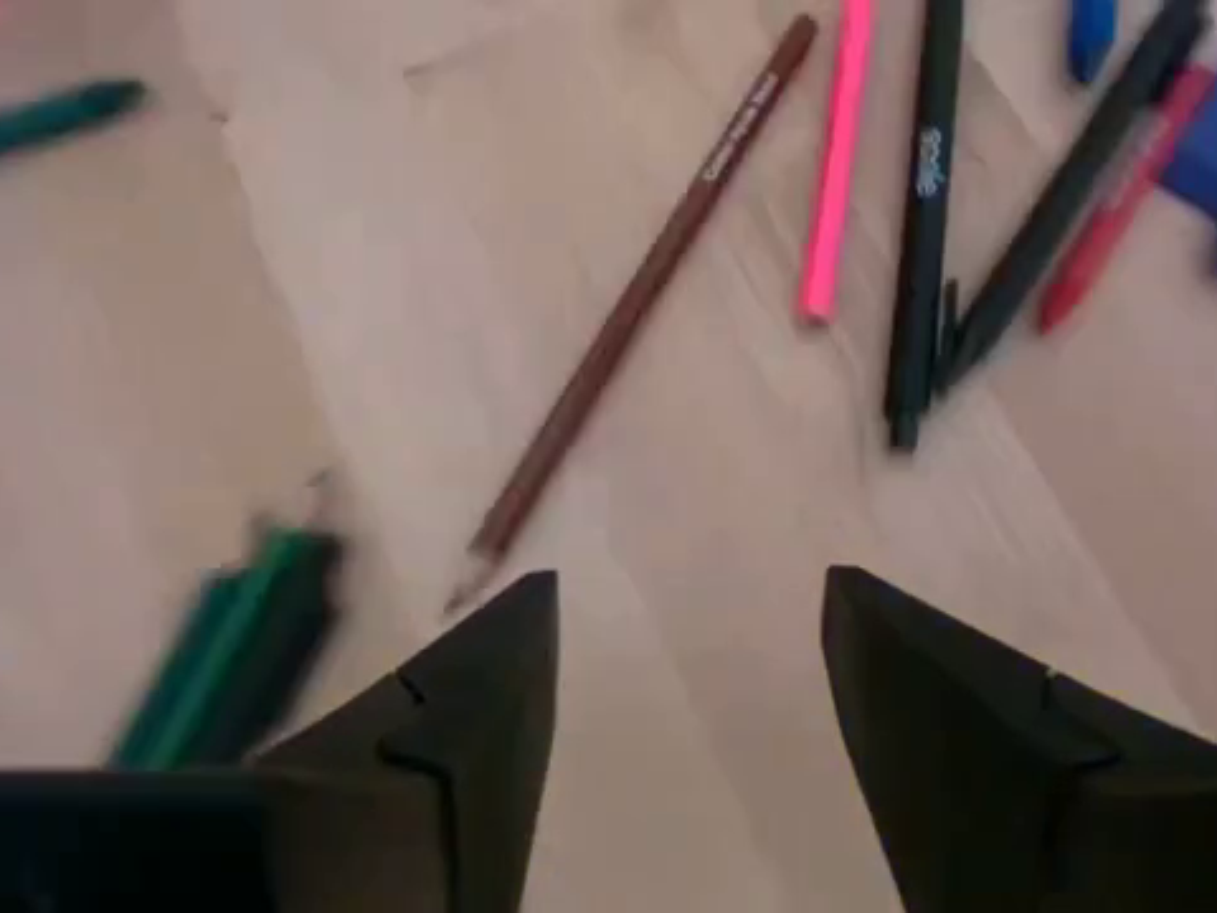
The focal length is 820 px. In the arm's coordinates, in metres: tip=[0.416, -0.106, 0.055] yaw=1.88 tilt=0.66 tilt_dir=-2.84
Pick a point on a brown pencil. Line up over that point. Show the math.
Brown pencil: at (637, 305)
Going straight down, the gripper lands at: (660, 644)
Offset right in the picture ≈ -0.005 m
Offset up in the picture ≈ 0.076 m
Picture right, in the arm's axes = (cos(yaw), sin(yaw)) = (cos(1.88), sin(1.88)) = (-0.304, 0.953)
Picture up, in the arm's axes = (-sin(yaw), cos(yaw)) = (-0.953, -0.304)
Move = offset right × picture right + offset up × picture up = -0.005 × (-0.304, 0.953) + 0.076 × (-0.953, -0.304) = (-0.071, -0.028) m
New position = tip + move = (0.416, -0.106) + (-0.071, -0.028) = (0.345, -0.134) m
Length of the move = √((-0.071)² + (-0.028)²) = 0.076 m
Lined up before moving (within 0.02 m)? 0.076 ≥ 0.02, so no
